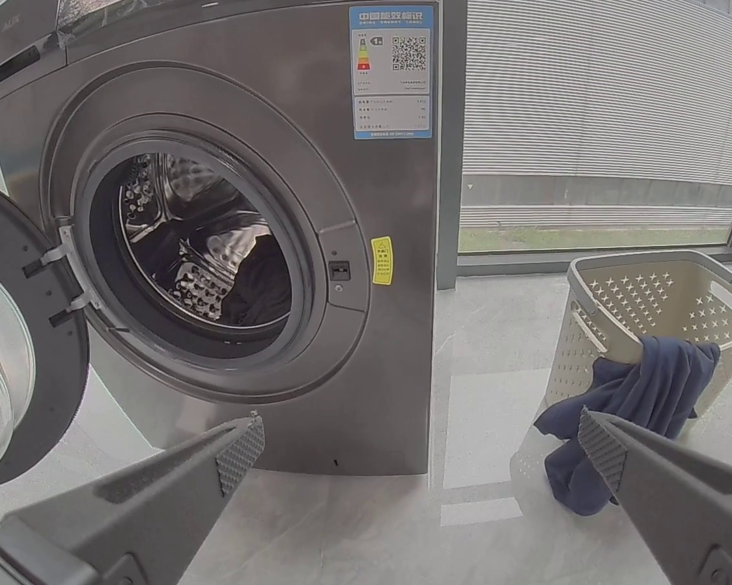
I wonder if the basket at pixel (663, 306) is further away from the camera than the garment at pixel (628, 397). yes
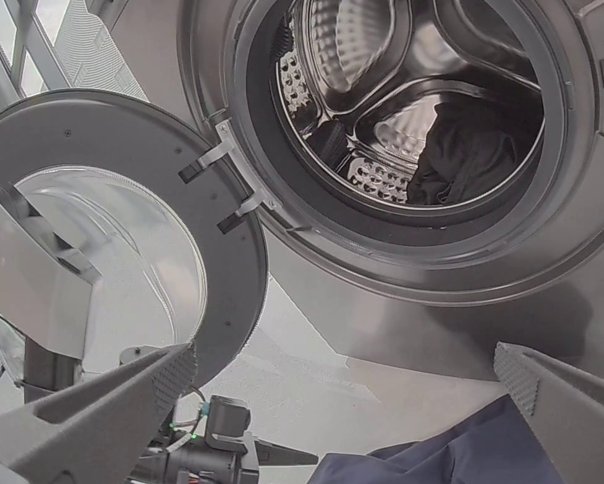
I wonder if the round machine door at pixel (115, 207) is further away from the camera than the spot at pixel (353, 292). no
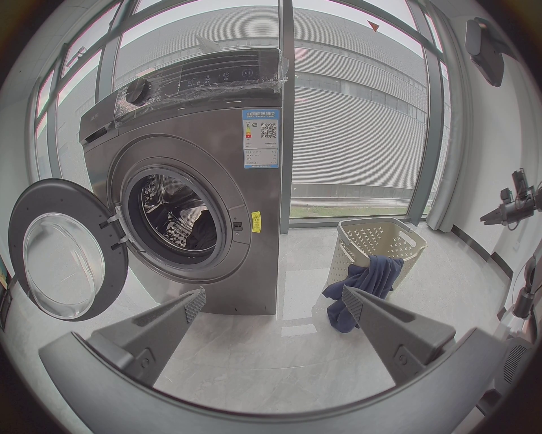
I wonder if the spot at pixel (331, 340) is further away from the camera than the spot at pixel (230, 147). yes
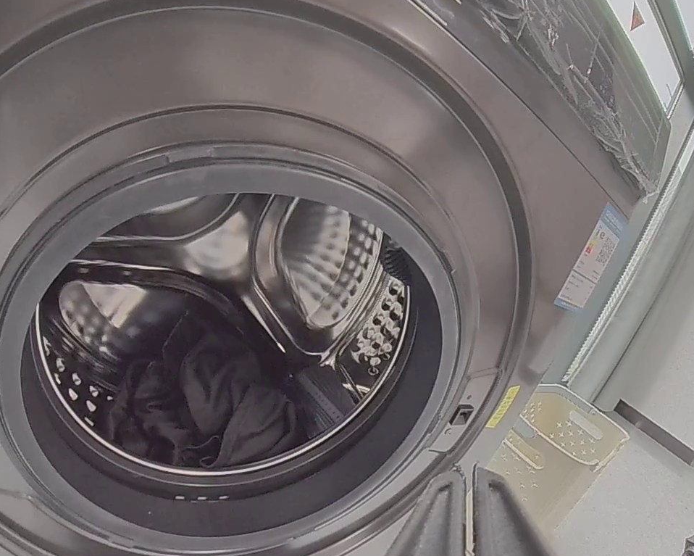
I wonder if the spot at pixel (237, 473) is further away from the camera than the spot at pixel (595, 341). no
